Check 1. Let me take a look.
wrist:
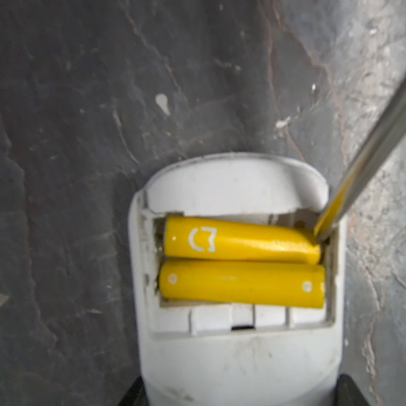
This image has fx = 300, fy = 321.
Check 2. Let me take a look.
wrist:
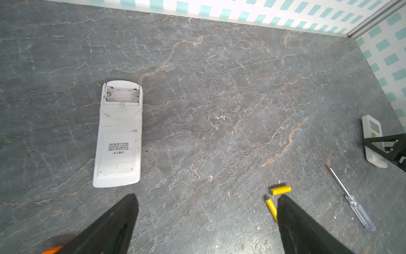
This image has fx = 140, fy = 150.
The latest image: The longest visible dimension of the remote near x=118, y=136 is 5.8 in.
